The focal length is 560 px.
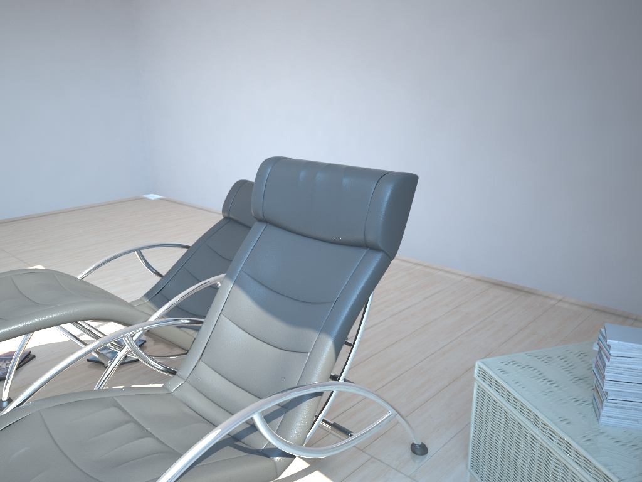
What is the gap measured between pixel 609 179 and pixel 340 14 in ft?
8.69

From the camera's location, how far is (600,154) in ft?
12.1

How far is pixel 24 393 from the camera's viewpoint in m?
1.89

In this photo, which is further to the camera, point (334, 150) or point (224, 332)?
point (334, 150)

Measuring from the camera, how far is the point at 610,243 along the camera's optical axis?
376 centimetres

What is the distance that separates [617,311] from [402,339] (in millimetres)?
1563

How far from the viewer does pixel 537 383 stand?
2.04 m

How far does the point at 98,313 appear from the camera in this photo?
229 centimetres

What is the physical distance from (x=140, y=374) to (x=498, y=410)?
1.96 meters

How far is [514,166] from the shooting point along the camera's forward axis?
410 cm

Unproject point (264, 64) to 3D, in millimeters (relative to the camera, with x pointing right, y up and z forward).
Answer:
(-579, 1802, 5677)

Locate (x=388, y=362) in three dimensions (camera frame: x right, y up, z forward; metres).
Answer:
(0.39, -0.70, 3.22)

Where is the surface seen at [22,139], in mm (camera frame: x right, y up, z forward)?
(-3444, 1175, 6410)

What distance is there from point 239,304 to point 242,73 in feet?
13.8

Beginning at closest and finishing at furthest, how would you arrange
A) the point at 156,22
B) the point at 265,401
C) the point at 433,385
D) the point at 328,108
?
the point at 265,401 < the point at 433,385 < the point at 328,108 < the point at 156,22

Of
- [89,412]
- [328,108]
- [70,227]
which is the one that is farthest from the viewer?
[70,227]

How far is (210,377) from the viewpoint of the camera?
86.7 inches

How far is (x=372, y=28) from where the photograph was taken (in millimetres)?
4690

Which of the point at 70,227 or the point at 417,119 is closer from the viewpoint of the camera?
the point at 417,119

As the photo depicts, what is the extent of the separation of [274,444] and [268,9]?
4766 millimetres

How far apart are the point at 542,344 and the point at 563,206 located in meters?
1.07

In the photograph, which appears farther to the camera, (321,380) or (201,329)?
(201,329)

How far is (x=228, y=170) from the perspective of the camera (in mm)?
6458
